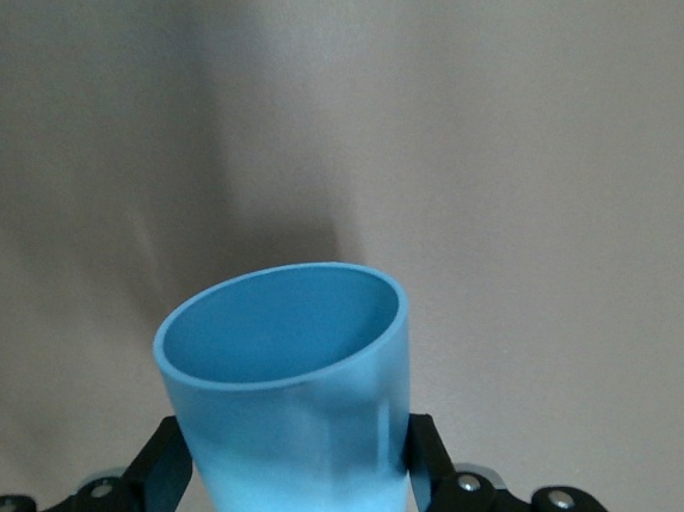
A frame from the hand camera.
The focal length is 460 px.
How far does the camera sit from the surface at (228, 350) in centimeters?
16.7 cm
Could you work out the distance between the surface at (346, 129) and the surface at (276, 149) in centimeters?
3.1 cm
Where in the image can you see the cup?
(291, 382)
